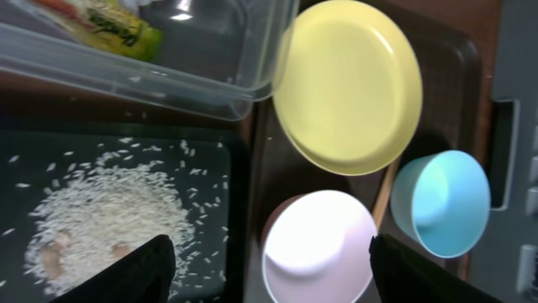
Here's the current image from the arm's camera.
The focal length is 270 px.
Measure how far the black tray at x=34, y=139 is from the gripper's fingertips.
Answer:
Estimated at 0.227 metres.
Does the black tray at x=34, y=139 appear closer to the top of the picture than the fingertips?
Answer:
Yes.
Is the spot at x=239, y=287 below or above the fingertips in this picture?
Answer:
The spot at x=239, y=287 appears below the fingertips in the picture.
